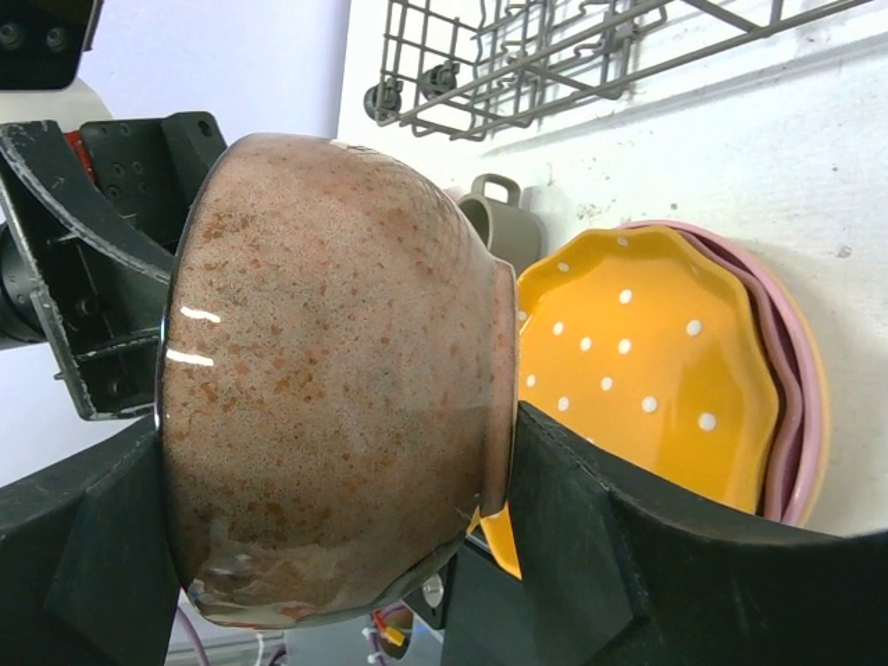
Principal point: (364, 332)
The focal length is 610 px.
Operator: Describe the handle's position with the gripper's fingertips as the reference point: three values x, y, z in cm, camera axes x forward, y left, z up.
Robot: (28.9, -9.1, 12.9)
